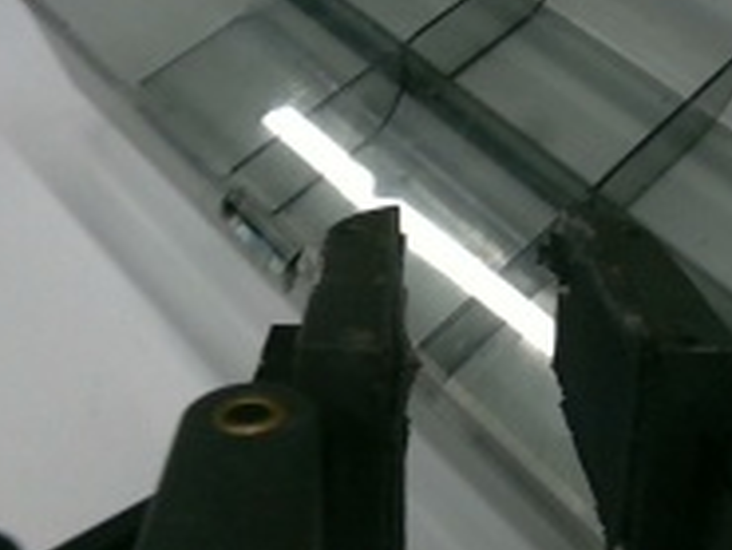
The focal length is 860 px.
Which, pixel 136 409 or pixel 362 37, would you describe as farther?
pixel 362 37

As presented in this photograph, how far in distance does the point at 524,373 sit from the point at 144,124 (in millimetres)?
101

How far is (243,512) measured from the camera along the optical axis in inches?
2.45

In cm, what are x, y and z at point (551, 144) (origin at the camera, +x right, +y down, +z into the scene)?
(4.8, -3.3, 21.6)

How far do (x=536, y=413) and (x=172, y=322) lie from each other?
0.085 meters

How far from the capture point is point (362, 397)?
0.077 meters

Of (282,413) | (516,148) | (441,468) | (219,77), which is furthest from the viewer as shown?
(219,77)

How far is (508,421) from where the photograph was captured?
0.595ft

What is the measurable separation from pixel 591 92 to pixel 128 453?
0.144 m

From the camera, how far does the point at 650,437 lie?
0.077 meters

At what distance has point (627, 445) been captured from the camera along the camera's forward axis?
0.079 metres

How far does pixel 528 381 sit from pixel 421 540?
0.132ft

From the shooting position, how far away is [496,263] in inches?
7.85

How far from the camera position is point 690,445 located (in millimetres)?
77

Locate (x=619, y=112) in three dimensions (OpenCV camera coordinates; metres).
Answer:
(0.066, -0.042, 0.220)

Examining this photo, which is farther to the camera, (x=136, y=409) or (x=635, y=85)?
(x=635, y=85)

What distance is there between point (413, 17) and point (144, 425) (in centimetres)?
13.3

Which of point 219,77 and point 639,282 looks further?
point 219,77

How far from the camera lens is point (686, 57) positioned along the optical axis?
0.728 ft

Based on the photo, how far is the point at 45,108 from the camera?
0.779 feet

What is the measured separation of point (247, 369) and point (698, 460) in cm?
12.9

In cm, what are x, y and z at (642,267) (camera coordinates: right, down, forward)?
(3.0, -0.1, 9.0)

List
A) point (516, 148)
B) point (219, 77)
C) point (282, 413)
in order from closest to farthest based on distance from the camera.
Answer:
point (282, 413)
point (516, 148)
point (219, 77)
